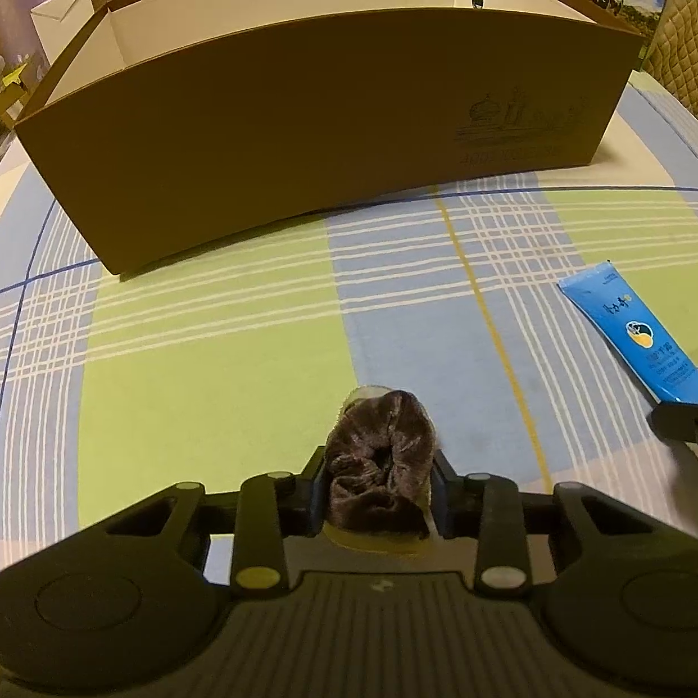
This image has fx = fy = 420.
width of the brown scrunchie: 0.03 metres.
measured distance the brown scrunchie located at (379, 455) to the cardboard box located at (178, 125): 0.16 metres.
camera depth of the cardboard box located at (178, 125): 0.15 metres.
